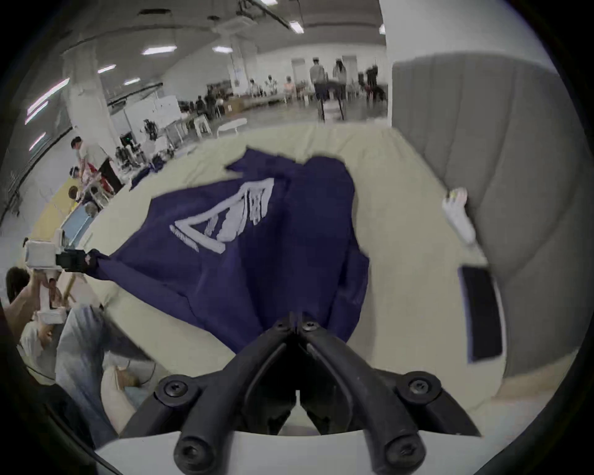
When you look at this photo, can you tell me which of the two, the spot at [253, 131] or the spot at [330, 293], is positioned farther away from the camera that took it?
The spot at [253, 131]
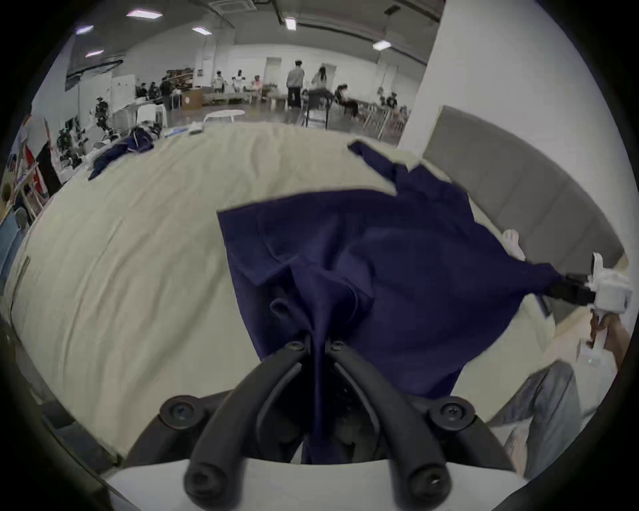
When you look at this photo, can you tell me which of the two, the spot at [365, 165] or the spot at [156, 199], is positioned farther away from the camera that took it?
The spot at [365, 165]
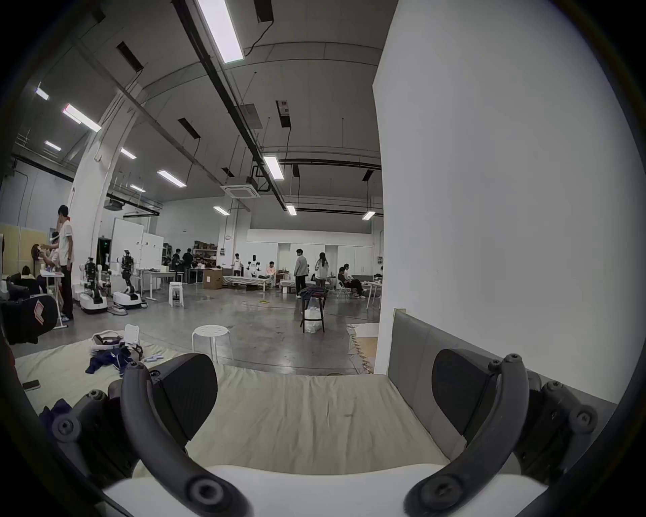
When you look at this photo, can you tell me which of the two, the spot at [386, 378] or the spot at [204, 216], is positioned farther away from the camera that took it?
The spot at [204, 216]
